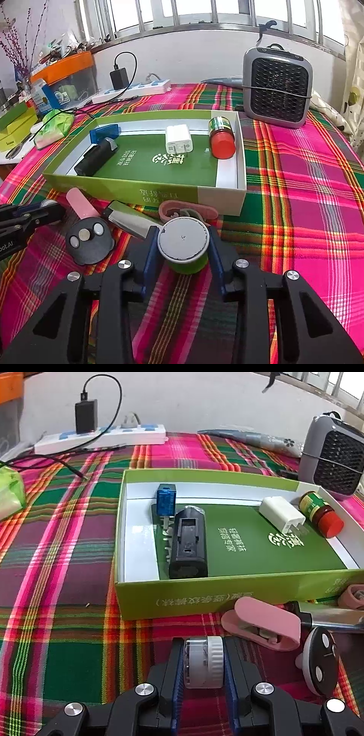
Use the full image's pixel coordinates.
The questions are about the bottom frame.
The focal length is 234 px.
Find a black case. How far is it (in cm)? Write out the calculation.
Position in the image: (187, 542)
Endpoints: (172, 543), (205, 541)
Span in pixels = √((205 - 172)² + (543 - 541)²) = 33 px
Actual span ≈ 2.4 cm
Depth = focal length · actual span / span in pixels = 234 · 2.4 / 33 = 17.0 cm
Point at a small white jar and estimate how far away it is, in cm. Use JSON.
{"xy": [203, 660], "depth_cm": 10.4}
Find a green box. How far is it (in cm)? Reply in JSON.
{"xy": [239, 587], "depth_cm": 13.4}
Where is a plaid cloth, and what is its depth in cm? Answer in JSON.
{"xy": [11, 629], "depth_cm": 11.7}
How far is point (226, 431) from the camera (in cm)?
44.1
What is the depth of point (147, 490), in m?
0.219
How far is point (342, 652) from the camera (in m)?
0.145
